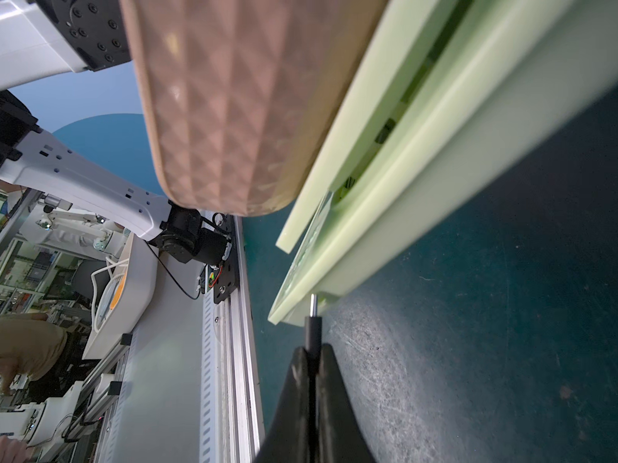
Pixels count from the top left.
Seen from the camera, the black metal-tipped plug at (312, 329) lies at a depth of 9.3 centimetres.
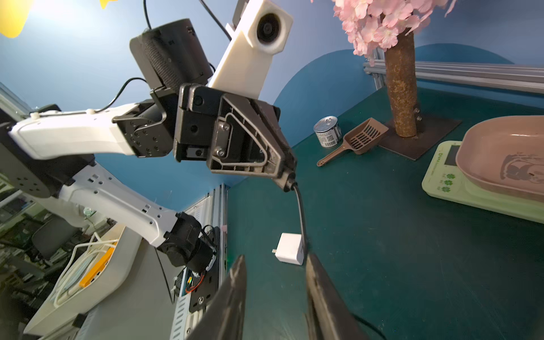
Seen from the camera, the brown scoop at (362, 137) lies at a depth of 56.0 centimetres.
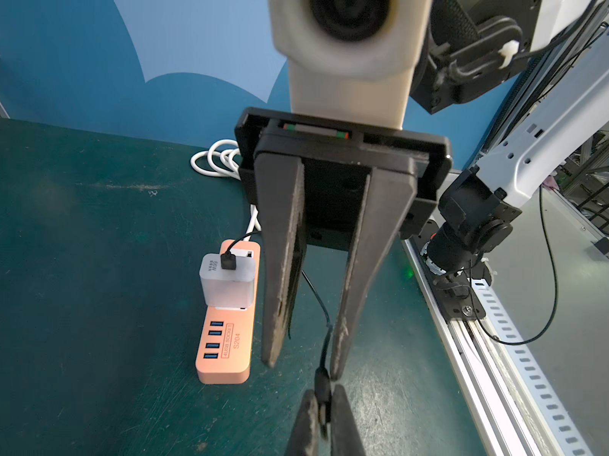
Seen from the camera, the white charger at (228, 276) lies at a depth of 24.8 centimetres.
